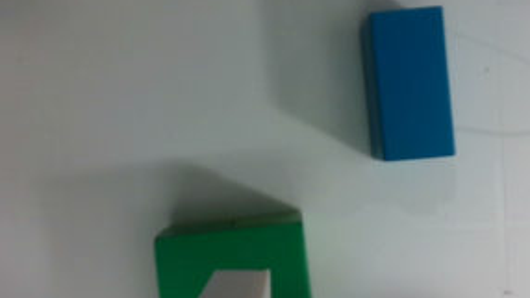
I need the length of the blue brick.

2.3 inches

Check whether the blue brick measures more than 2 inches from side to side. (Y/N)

N

